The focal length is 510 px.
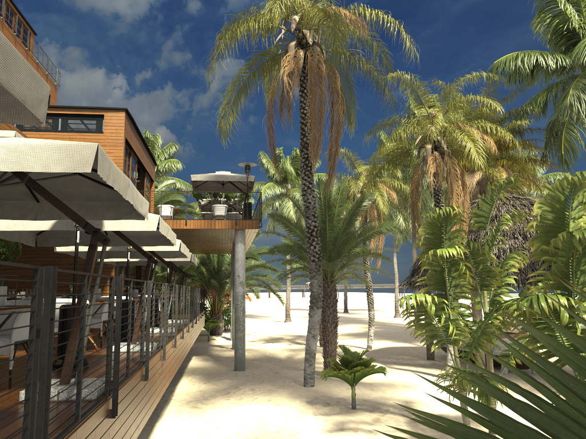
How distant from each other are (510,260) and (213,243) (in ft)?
49.1

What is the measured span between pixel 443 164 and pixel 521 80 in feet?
40.8

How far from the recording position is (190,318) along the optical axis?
1448 centimetres

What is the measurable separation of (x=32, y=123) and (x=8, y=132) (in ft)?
7.06

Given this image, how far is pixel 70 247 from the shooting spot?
32.2 ft

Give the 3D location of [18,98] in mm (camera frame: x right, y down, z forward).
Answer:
(-1159, -469, 2138)

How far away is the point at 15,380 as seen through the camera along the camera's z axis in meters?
5.03

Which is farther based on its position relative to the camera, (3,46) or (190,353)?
(190,353)

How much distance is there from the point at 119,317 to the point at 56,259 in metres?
13.5

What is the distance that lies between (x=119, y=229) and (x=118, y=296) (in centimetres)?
258

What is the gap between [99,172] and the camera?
352 cm

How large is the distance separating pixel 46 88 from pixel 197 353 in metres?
20.3

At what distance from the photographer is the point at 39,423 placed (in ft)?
8.14

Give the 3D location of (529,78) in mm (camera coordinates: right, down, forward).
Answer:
(11187, -6211, 23989)

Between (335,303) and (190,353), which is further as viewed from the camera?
(190,353)

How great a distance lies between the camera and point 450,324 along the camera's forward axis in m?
7.80

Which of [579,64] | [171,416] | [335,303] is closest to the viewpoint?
[171,416]

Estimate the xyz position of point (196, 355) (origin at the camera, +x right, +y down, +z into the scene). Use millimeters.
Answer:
(-4052, 6083, 21197)

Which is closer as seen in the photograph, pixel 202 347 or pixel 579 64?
pixel 579 64

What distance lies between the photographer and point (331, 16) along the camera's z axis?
14.2 meters

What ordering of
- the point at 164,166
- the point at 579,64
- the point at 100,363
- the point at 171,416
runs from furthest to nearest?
1. the point at 164,166
2. the point at 579,64
3. the point at 171,416
4. the point at 100,363

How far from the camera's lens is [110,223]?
670 cm

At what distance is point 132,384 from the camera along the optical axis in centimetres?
520
